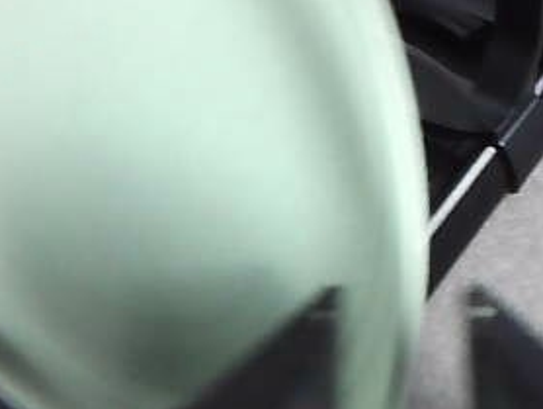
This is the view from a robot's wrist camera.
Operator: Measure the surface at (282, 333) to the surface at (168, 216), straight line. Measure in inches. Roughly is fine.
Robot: 3 inches
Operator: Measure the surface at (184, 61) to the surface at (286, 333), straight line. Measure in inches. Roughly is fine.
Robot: 3 inches
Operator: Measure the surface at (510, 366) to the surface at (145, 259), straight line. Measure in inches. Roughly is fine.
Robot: 4 inches
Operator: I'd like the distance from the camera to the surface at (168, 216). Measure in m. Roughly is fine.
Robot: 0.18 meters
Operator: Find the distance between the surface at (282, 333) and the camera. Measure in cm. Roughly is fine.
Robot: 12 centimeters
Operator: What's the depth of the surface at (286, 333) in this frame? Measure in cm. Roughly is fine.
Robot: 12 centimeters
